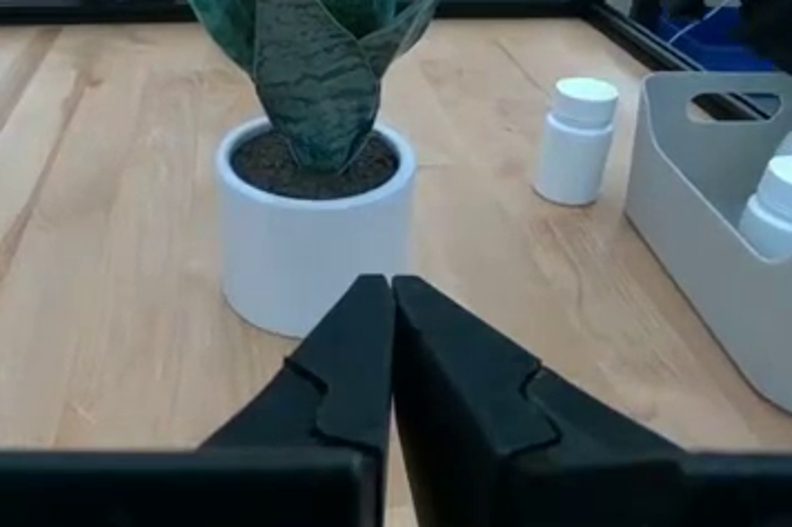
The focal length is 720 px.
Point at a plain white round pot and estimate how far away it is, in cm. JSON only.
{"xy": [299, 243], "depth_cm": 31.0}
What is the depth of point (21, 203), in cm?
43.3
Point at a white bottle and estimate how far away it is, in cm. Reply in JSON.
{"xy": [575, 145], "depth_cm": 42.2}
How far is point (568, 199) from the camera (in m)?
0.438
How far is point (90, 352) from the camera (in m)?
0.326
